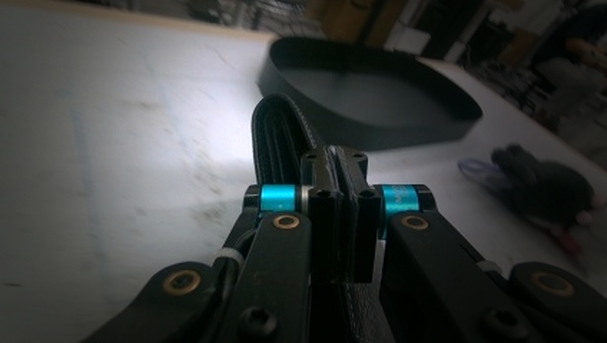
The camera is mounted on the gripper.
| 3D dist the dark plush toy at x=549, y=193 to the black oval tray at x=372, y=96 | 197mm. |
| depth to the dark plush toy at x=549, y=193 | 266mm. |
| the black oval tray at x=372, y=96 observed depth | 367mm. |
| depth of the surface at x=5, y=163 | 147mm. |
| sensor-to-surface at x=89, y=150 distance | 170mm. |
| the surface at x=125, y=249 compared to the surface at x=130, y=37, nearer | The surface at x=125, y=249. |
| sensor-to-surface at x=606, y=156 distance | 2241mm. |
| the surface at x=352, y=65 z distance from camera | 392mm. |
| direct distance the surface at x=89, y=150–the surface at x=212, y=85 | 117mm. |
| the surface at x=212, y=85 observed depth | 260mm. |
